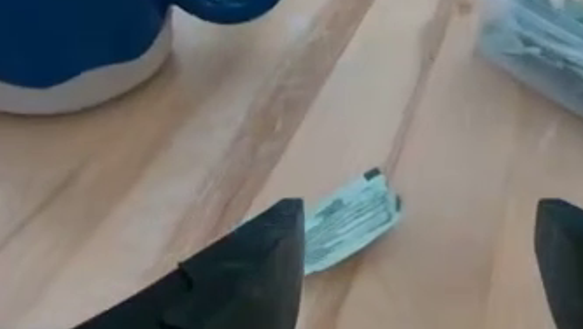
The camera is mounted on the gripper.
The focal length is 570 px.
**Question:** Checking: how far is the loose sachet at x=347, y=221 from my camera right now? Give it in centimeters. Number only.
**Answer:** 21

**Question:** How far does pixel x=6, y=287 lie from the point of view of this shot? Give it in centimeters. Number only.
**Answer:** 20

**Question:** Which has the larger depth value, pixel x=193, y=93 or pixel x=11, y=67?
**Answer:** pixel x=193, y=93

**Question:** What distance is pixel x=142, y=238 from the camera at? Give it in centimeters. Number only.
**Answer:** 21

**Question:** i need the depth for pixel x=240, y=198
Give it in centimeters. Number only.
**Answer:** 23

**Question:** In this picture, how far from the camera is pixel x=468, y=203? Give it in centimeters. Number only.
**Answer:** 22

